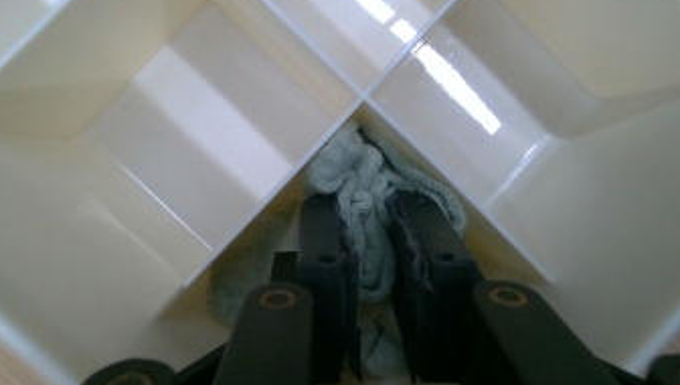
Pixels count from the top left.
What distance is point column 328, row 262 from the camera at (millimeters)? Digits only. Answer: 76
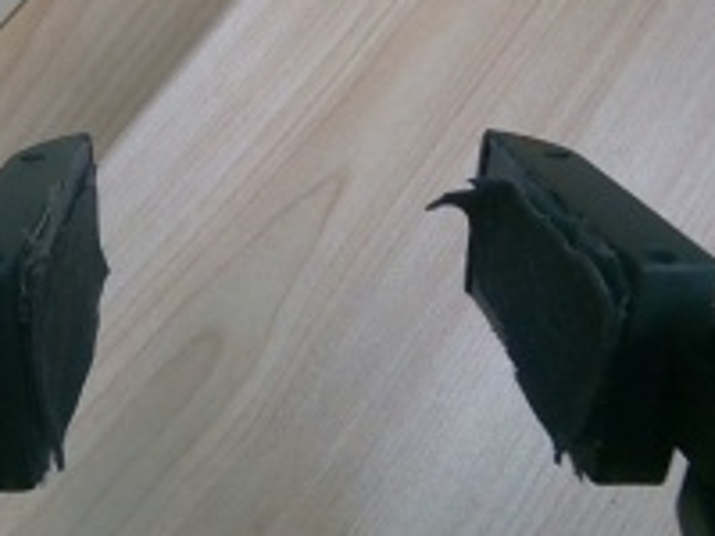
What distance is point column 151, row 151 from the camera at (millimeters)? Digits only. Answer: 180
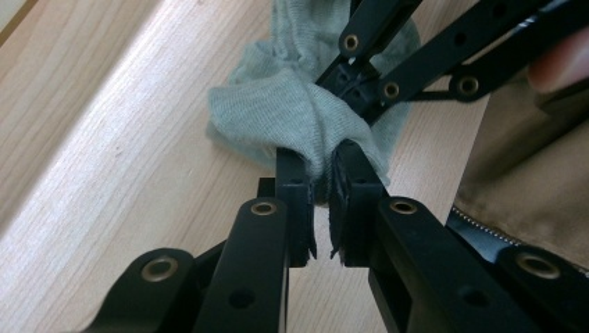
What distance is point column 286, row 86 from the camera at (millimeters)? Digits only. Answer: 91
